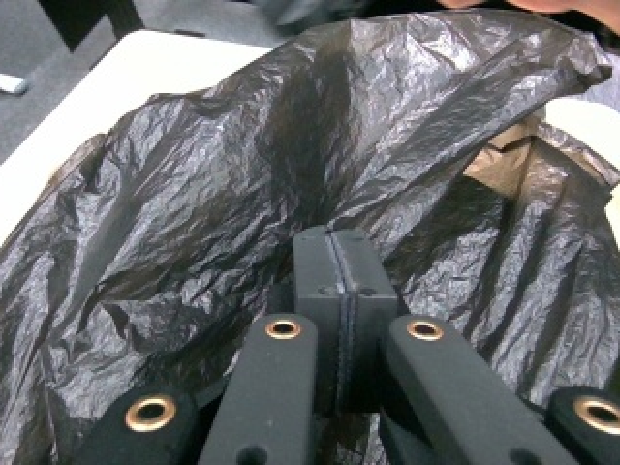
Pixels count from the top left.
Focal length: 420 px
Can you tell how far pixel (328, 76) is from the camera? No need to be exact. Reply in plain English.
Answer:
The camera is 0.17 m from pixel (328, 76).
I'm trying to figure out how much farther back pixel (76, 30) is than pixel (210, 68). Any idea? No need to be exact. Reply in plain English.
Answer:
It's 0.84 m deeper.
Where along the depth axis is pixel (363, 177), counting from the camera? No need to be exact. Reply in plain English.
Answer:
The depth is 0.16 m.
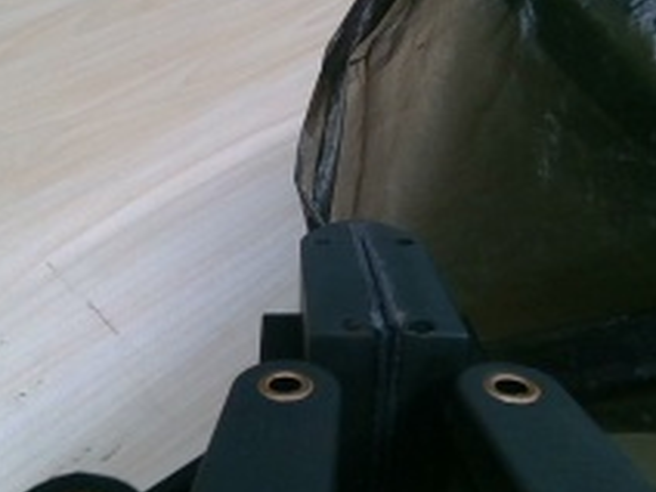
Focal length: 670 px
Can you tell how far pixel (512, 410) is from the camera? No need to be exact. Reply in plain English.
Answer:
The camera is 0.07 m from pixel (512, 410).
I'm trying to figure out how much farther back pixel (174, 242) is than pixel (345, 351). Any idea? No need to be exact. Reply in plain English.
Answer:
It's 0.22 m deeper.
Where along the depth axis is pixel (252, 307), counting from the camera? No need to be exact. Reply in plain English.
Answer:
The depth is 0.29 m.
